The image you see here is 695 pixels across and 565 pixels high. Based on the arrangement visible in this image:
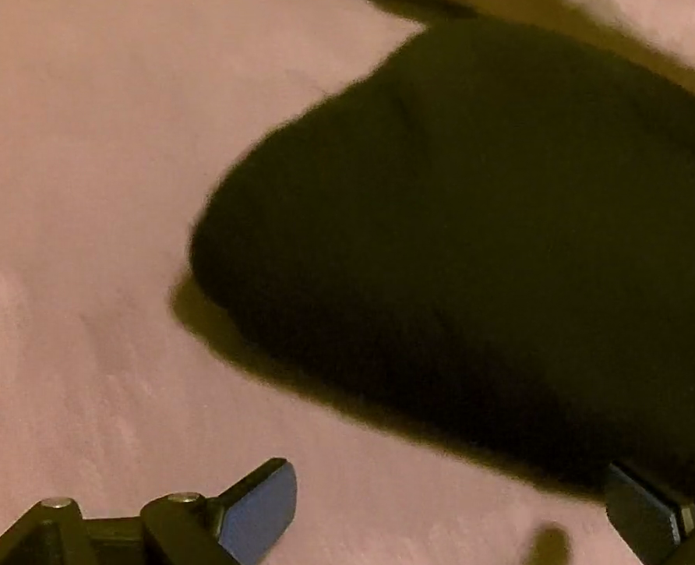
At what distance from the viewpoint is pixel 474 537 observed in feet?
0.511

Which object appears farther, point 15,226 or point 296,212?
point 15,226

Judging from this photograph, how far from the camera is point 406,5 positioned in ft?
1.407

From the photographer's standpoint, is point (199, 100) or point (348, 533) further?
point (199, 100)

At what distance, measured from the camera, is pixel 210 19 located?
364mm

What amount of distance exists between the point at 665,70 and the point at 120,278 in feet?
1.297

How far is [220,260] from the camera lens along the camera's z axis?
17.6 cm

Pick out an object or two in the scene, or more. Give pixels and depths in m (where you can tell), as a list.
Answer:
- rumpled lilac blanket [680, 4]: 0.365 m
- purple bed sheet [17, 280]: 0.194 m
- black knit garment [562, 245]

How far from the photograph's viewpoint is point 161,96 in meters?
0.290

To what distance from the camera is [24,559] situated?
78 millimetres

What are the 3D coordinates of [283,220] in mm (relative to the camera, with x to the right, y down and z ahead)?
(-20, -19, 177)

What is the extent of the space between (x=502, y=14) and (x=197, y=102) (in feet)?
0.807

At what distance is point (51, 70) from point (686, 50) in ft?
1.431

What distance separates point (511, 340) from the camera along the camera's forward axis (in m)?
0.161

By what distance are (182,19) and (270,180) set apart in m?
0.245

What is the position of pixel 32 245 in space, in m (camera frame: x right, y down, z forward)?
(-0.125, -0.017, 0.206)

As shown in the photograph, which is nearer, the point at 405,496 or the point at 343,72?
the point at 405,496

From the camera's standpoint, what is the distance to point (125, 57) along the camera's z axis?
1.036 ft
